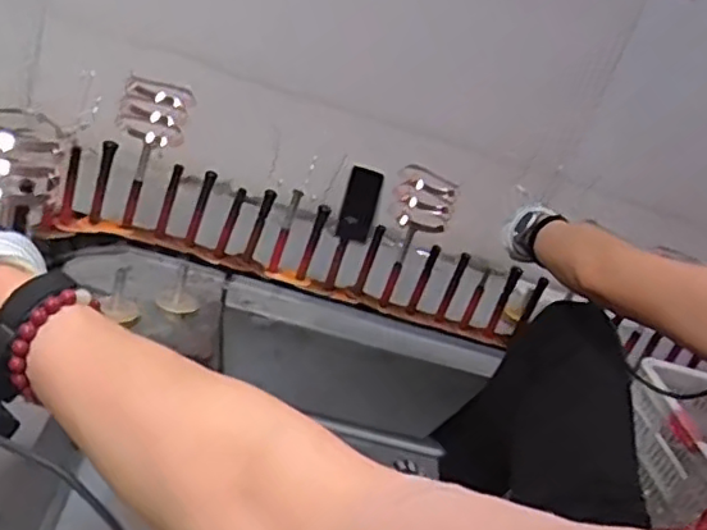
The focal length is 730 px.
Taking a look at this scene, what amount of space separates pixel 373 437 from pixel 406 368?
136mm

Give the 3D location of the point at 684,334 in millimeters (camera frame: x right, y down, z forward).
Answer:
(323, 68, 707)

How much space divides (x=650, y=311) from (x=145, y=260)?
2.509 ft

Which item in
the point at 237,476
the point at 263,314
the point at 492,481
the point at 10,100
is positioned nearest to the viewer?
the point at 237,476

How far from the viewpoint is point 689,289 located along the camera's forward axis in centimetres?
69.9

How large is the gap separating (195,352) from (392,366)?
0.324 m

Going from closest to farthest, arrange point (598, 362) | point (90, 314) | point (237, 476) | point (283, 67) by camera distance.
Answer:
point (237, 476) → point (90, 314) → point (598, 362) → point (283, 67)

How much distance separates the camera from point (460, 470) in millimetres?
1050

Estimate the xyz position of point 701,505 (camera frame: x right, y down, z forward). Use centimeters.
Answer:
(43.2, 29.8, 90.1)

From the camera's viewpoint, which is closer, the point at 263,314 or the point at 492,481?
the point at 492,481

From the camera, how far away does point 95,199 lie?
1174 mm

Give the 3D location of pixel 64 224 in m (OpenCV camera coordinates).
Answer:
(-0.455, -0.064, 1.144)

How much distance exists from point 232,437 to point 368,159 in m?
1.439

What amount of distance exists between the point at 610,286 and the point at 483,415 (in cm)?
31.7

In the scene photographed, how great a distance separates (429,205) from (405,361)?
25.4 centimetres

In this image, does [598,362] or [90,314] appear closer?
[90,314]

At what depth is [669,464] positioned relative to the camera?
39.96 inches

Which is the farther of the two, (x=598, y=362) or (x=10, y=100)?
(x=10, y=100)

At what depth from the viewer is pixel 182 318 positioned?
106.7 centimetres

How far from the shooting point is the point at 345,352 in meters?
1.174

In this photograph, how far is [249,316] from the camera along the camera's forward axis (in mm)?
1153

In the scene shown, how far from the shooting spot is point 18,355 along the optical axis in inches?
16.34

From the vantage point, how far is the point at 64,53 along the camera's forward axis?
56.05 inches
